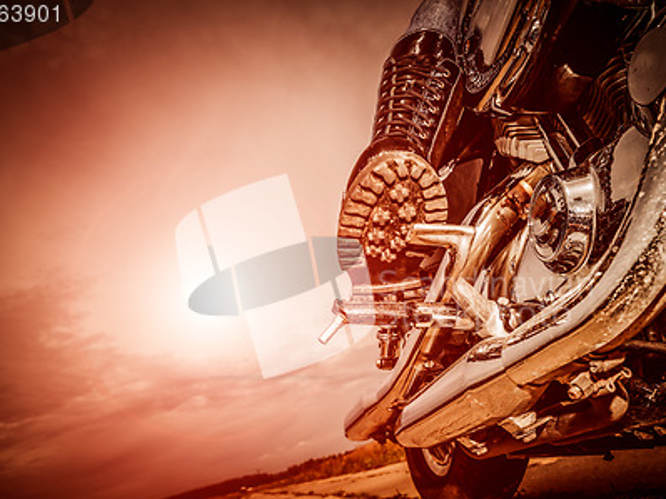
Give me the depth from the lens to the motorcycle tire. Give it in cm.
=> It's about 104.6 cm away.
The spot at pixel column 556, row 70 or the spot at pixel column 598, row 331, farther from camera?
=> The spot at pixel column 556, row 70 is deeper.
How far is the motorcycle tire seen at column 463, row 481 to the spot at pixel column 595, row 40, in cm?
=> I'd say 87.7 cm.
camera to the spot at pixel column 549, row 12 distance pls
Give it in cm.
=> It's about 61.6 cm away.
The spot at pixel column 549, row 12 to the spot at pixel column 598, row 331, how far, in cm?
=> My estimate is 42.0 cm.
